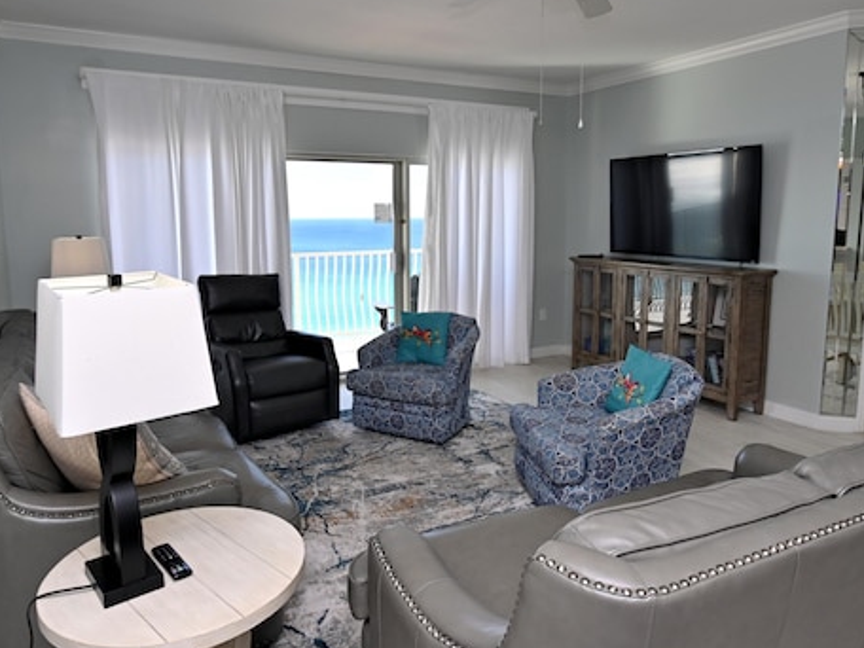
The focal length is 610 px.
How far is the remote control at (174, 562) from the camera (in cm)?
147.0
